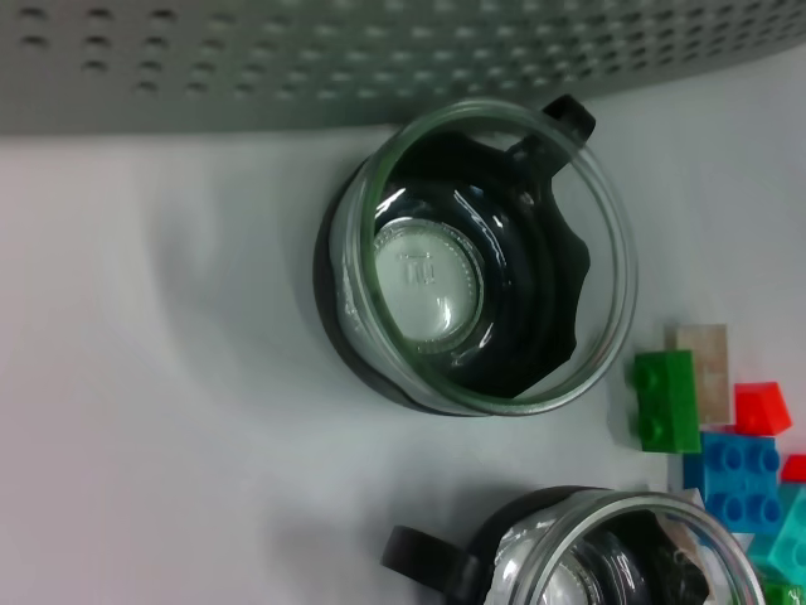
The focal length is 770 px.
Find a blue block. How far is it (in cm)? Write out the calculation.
Location: (734, 473)
Edge pixels: (684, 484), (776, 484)
Size in pixels = 776 - 684 = 92 px
Physical size ~ 3.1 cm
Depth = focal length * physical size / size in pixels = 770 * 3.1 / 92 = 25.9 cm
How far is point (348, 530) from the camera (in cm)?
20.1
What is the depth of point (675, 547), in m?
0.204
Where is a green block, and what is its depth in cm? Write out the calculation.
Location: (661, 374)
Edge pixels: (662, 351), (670, 452)
Size in pixels = sqrt((670 - 662)**2 + (452 - 351)**2) = 101 px
Physical size ~ 3.0 cm
Depth = focal length * physical size / size in pixels = 770 * 3.0 / 101 = 22.9 cm
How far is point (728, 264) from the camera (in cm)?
26.9
